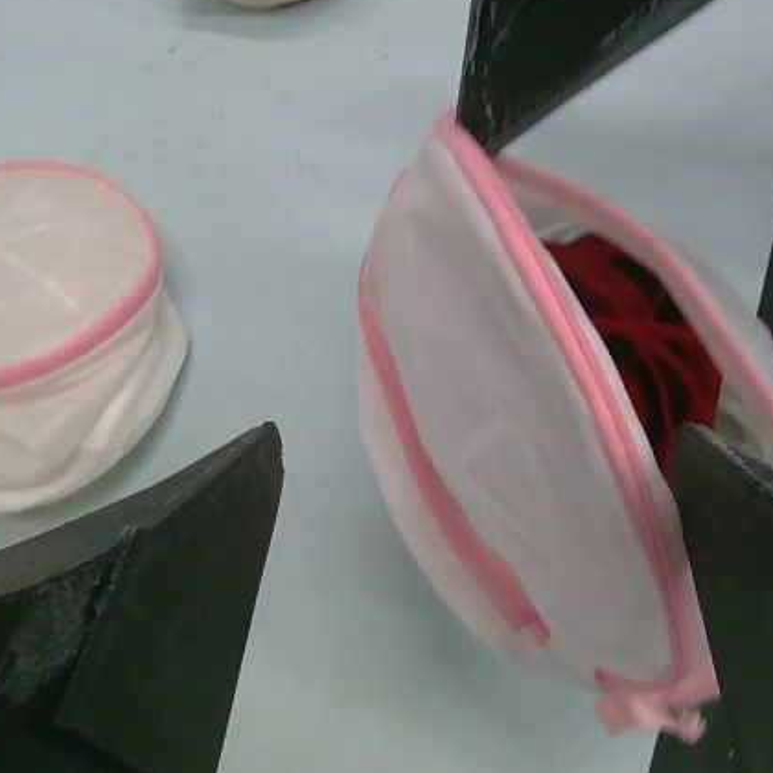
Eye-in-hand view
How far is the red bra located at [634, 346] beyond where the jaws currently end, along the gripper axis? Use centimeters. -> 5.3 centimeters.
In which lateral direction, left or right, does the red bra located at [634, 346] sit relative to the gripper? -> Right.
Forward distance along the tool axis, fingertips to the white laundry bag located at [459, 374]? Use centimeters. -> 2.3 centimeters.
